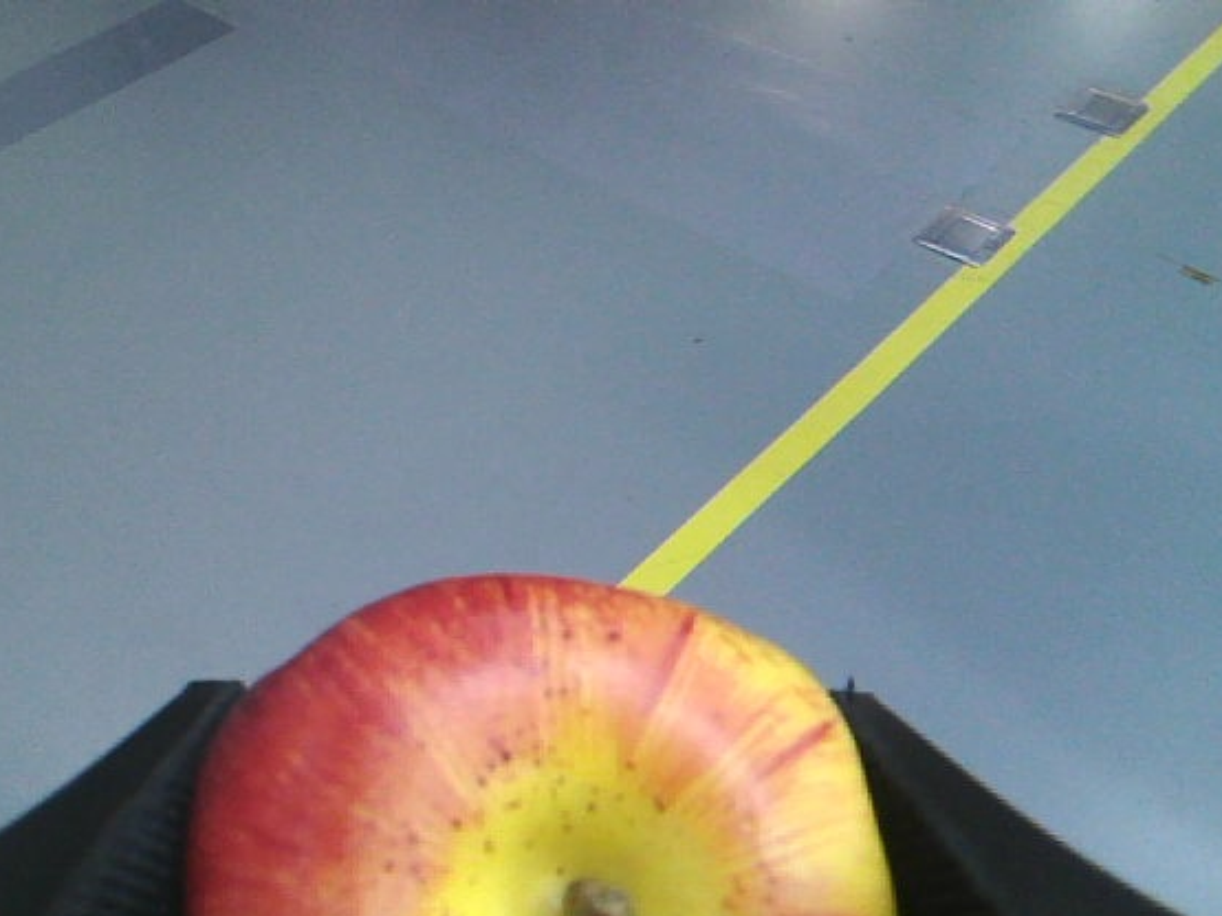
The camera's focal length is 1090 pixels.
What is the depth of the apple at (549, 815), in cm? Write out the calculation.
Actual span ≈ 6.0 cm
Edge pixels: (194, 815), (873, 815)
Span in the image = 873 − 194 = 679 px
Depth = focal length × actual span ÷ span in the image = 1090 × 6.0 ÷ 679 = 9.6 cm
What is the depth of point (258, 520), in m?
1.469
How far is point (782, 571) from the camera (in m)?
1.348
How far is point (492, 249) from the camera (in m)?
1.802
